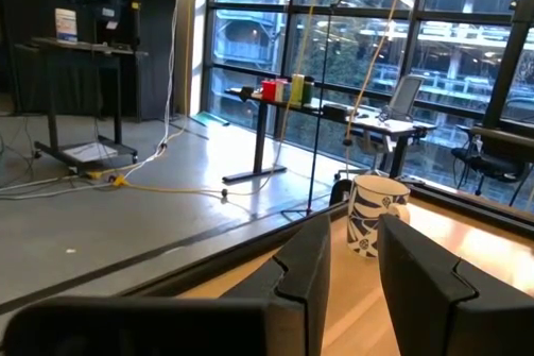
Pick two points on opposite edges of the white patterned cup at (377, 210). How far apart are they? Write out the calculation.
Actual size ≈ 12.5 cm
Edges: (375, 258), (380, 176)
Size in the image = √((380 − 375)² + (258 − 176)²) = 82 px
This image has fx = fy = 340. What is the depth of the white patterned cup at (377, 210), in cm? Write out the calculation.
Distance = focal length × actual size / size in the image = 340 × 12.5 / 82 = 51.8 cm
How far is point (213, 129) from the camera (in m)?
4.553
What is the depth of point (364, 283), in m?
0.463
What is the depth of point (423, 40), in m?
3.304
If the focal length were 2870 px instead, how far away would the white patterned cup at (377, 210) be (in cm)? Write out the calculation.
Distance = focal length × actual size / size in the image = 2870 × 12.5 / 82 = 437.5 cm
